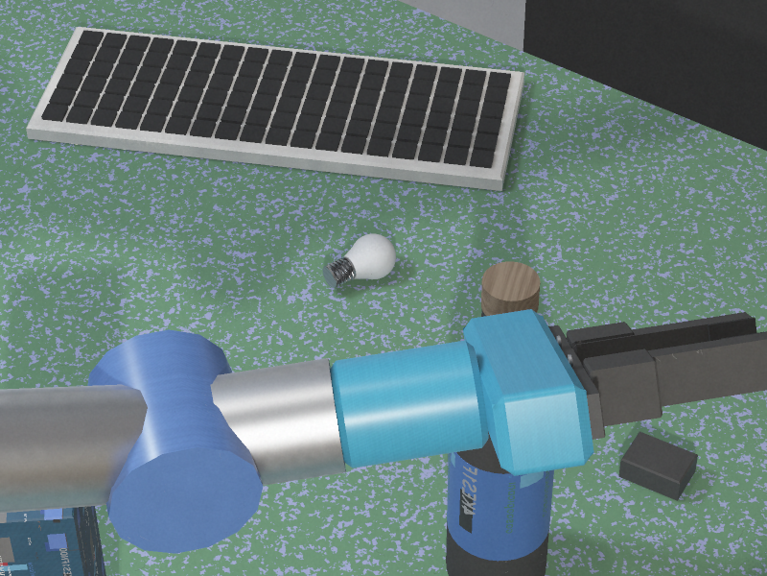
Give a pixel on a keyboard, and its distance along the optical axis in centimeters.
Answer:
[282,108], 145.6 centimeters

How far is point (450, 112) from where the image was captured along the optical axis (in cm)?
145.3

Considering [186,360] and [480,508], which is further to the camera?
[480,508]

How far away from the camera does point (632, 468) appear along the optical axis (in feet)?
3.93

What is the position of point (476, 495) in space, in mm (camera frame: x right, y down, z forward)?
(52, 115, 1080)

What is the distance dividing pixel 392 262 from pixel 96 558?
0.38 meters

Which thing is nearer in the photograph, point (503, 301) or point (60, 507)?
point (60, 507)

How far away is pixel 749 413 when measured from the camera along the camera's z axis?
125.0cm

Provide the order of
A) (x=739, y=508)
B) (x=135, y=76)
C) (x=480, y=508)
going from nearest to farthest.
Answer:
(x=480, y=508)
(x=739, y=508)
(x=135, y=76)

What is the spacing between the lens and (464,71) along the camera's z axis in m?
1.49

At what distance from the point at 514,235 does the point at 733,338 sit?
1.901 ft

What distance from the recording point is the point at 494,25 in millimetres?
2755

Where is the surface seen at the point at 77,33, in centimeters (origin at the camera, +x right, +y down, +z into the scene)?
(-24.2, -20.1, 153.2)

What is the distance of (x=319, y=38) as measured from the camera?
154.8 cm

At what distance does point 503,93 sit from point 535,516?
462 mm

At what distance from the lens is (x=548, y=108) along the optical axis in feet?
4.86

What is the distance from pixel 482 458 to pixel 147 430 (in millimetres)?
316

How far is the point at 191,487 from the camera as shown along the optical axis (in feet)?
2.58
